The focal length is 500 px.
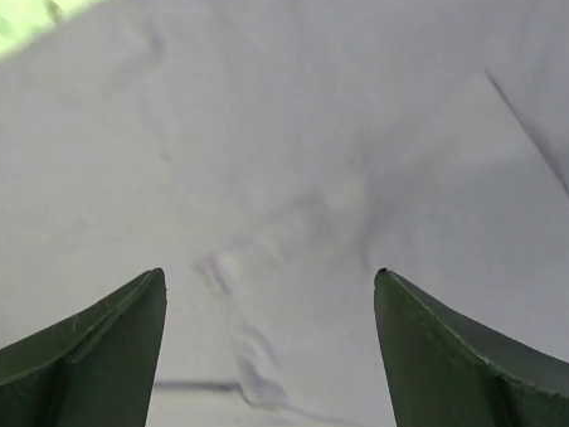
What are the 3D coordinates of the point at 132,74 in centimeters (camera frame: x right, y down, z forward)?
(-8.9, -8.1, 28.7)

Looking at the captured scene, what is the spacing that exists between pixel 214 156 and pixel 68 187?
11.7 cm

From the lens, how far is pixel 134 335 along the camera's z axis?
11.2 cm

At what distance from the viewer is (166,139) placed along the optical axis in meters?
0.289

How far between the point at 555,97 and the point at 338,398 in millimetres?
193

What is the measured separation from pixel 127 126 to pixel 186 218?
66 millimetres

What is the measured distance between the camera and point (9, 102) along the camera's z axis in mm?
331

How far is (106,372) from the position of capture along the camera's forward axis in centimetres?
9.4

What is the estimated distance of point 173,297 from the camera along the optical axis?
317 mm

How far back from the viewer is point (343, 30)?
0.236 meters

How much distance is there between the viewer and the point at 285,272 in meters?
0.280

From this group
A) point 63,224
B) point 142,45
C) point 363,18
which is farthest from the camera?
point 63,224

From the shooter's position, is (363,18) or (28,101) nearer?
(363,18)

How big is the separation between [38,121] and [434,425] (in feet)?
1.041

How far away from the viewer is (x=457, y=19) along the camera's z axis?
0.709 feet

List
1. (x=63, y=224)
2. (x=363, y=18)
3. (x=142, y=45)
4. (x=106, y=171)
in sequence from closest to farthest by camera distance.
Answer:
(x=363, y=18), (x=142, y=45), (x=106, y=171), (x=63, y=224)

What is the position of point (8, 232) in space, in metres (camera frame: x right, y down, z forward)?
(-0.207, 0.014, 0.364)

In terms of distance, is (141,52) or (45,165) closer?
(141,52)

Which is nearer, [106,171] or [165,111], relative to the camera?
[165,111]

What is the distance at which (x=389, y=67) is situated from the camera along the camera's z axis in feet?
0.761

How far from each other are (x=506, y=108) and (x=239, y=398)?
0.752ft

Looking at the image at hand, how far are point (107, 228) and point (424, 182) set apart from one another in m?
0.205

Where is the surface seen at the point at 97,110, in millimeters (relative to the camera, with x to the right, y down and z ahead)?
(-116, -64, 304)
